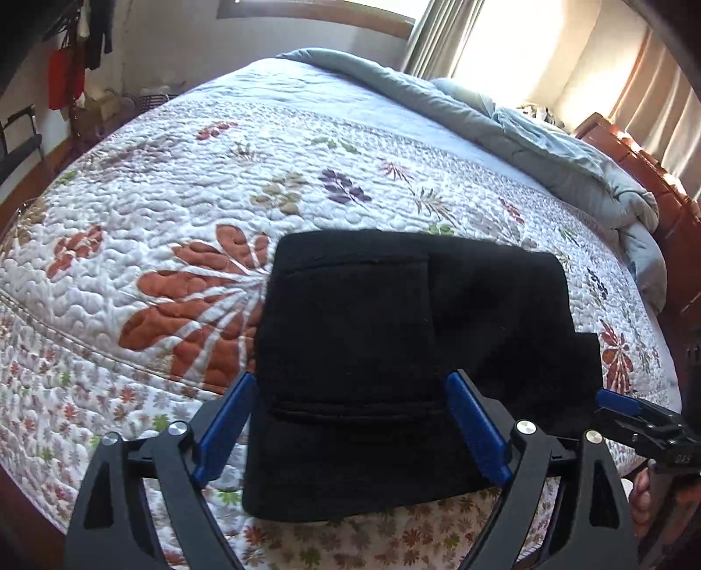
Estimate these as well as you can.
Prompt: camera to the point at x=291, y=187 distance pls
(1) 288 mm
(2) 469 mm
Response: (1) 288 mm

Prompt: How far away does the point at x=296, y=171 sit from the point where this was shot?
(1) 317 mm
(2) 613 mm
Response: (1) 317 mm

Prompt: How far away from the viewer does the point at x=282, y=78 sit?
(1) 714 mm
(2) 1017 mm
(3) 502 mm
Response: (1) 714 mm

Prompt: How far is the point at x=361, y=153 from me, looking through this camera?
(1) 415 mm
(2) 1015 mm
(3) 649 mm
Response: (1) 415 mm

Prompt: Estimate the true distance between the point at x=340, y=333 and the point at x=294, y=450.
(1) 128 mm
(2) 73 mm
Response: (2) 73 mm

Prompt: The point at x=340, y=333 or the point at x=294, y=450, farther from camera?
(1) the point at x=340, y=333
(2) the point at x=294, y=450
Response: (1) the point at x=340, y=333

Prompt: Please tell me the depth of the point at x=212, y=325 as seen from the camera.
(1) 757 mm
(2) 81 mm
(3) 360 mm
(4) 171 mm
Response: (4) 171 mm

